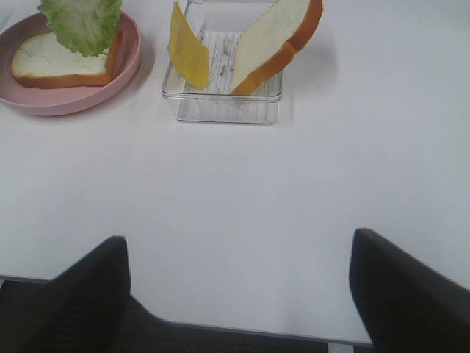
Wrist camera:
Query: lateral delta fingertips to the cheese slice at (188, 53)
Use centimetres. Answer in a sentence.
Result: To line the gripper up with the cheese slice at (188, 53), it needs to move 5.0 cm to the left.
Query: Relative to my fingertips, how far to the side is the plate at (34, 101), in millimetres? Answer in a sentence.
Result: Compared with the fingertips, the plate at (34, 101) sits off to the side by 244 mm to the left.
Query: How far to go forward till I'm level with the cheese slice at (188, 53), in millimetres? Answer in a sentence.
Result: Looking down the gripper's axis, the fingertips are behind the cheese slice at (188, 53) by 376 mm.
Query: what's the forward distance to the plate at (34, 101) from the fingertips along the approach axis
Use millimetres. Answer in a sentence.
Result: Along the gripper's pointing direction, the plate at (34, 101) lies ahead of the fingertips by 367 mm.
